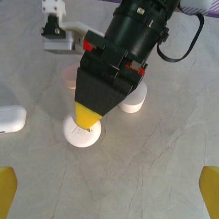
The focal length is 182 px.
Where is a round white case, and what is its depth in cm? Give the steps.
Pixel: (77, 136)
Endpoints: (62, 128), (99, 136)
Span in pixels = √((99 - 62)² + (136 - 128)²) = 38 px
Actual span ≈ 4.7 cm
Distance from the camera = focal length × actual span / span in pixels = 182 × 4.7 / 38 = 22.5 cm
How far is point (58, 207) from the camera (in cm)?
20.8
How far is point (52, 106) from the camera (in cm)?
30.2
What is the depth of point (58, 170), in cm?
23.5
